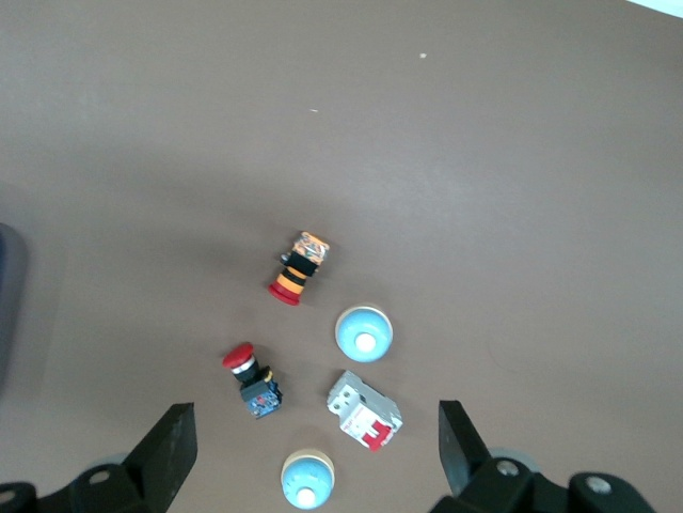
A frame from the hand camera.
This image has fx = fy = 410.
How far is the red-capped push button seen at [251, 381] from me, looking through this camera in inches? Somewhere near 18.2 inches.
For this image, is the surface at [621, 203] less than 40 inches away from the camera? Yes
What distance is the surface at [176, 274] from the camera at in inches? Somewhere near 18.2 inches.
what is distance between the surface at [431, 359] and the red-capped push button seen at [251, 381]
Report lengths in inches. They're about 8.2 inches apart.
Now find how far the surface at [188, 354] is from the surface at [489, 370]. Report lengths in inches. Just about 13.9 inches.
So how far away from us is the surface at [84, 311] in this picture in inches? I'd estimate 18.4 inches.
